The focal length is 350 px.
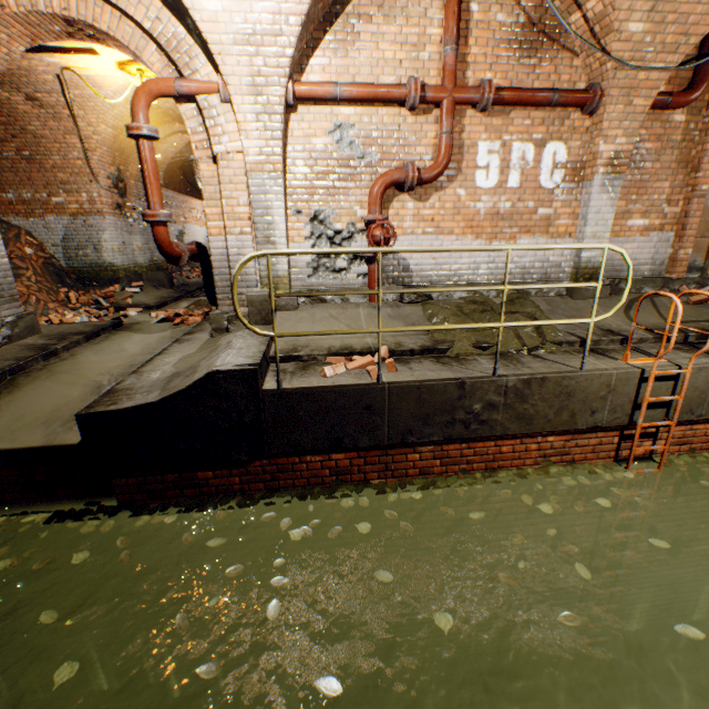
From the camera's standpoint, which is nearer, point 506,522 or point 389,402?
point 389,402

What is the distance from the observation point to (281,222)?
495 centimetres

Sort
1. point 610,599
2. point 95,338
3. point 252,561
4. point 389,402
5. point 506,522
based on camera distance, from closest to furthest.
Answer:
point 389,402
point 252,561
point 506,522
point 610,599
point 95,338

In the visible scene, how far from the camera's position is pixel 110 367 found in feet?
15.9

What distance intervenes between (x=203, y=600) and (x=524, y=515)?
13.2 ft

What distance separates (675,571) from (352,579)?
4.66 metres

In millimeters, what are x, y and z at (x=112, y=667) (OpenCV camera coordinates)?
(-3161, 4086, 4629)

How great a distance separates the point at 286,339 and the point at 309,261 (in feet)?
4.52

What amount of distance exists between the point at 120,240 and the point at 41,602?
8.97m

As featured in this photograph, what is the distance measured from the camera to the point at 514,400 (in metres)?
3.80

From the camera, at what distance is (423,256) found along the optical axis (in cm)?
552

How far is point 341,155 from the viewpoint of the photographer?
4957 mm

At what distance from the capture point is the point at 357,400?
11.8ft

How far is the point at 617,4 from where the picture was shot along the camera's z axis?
415 cm

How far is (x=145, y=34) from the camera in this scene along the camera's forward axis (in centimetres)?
432

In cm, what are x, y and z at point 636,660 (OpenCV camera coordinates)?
(409, 444, 514)

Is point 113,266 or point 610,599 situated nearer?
point 610,599

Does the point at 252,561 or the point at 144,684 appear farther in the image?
the point at 144,684

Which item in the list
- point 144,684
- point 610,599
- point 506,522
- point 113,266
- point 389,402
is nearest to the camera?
point 389,402

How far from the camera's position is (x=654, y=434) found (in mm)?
4258

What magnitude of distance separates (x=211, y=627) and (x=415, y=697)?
2.91m

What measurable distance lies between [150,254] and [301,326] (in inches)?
379

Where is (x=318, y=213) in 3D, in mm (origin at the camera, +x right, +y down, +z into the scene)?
(-523, -2051, 5148)
